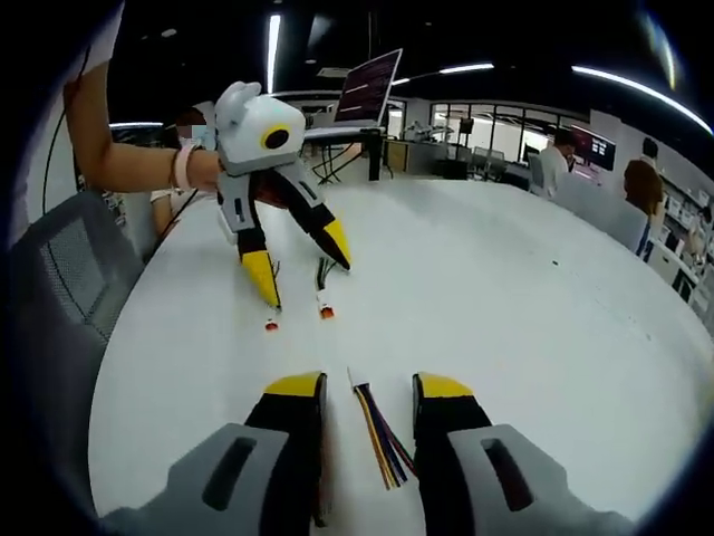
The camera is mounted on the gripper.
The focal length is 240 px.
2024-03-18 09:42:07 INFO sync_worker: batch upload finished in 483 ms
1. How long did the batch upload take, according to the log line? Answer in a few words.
It took 483 ms.
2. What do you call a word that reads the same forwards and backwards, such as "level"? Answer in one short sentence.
It is called a palindrome.
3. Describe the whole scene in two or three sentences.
A gripper with yellow-tipped fingers is over a white table, with a bundle of coloured wires between its fingers. Across the table, a person's arm is beside a second, similar gripper, which is near small pieces with red or orange ends. Behind them is a large room with chairs, screens, other people and bright strip lights on a dark ceiling.
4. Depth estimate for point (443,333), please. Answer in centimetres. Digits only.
17.6
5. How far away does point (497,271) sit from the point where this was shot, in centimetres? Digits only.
25.5
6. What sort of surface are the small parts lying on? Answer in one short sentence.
They are lying on a smooth white tabletop.
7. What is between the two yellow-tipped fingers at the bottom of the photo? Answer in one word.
Wires
